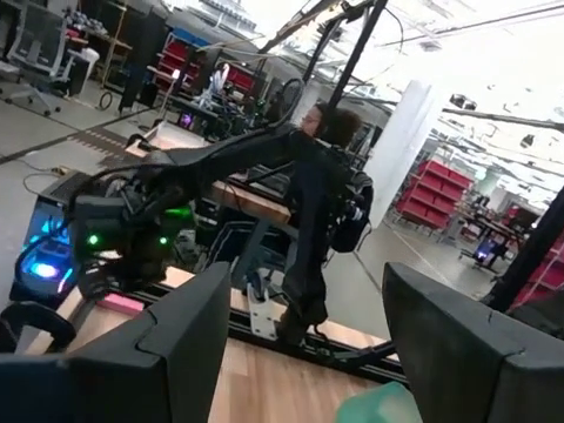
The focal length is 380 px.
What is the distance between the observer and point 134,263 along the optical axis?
49.6 cm

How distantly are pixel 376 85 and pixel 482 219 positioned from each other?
2.30 meters

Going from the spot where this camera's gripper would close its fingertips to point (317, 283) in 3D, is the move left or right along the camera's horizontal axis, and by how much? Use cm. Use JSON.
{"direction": "right", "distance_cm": 5.9}

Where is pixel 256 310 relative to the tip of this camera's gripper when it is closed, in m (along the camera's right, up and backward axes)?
(-0.062, -0.186, -0.679)

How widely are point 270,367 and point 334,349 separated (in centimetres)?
17.3

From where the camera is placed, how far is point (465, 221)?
5236mm

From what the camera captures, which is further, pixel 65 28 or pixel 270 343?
pixel 65 28

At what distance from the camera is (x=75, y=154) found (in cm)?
361.9

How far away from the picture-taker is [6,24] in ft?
13.82

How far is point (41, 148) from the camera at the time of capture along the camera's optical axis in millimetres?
3410

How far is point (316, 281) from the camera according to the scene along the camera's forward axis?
0.72 meters

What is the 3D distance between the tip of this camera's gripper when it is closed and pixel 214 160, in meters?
0.41

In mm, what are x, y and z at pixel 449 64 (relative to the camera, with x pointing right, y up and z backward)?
(2119, 1869, -4846)

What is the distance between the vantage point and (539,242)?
0.73m

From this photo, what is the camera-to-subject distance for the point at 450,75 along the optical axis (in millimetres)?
4896

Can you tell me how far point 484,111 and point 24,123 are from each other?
534.1 cm

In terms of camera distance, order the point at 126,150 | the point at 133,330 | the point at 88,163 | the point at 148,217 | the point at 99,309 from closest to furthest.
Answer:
the point at 133,330
the point at 148,217
the point at 99,309
the point at 126,150
the point at 88,163

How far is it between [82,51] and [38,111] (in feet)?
3.19

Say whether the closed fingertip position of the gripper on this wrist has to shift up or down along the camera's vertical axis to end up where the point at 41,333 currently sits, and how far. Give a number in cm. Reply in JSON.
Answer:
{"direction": "down", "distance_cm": 14.5}

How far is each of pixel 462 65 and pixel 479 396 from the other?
18.181ft

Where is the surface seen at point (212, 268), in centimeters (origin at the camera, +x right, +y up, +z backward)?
(-1.8, -1.5, -9.7)

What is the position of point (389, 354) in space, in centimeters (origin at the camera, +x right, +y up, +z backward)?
(21.6, -28.8, -76.7)

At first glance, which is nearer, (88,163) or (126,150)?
(126,150)

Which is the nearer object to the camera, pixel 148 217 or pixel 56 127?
pixel 148 217

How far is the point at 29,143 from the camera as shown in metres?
3.38

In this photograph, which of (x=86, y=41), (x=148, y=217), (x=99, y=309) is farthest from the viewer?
(x=86, y=41)

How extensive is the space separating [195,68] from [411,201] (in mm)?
3626
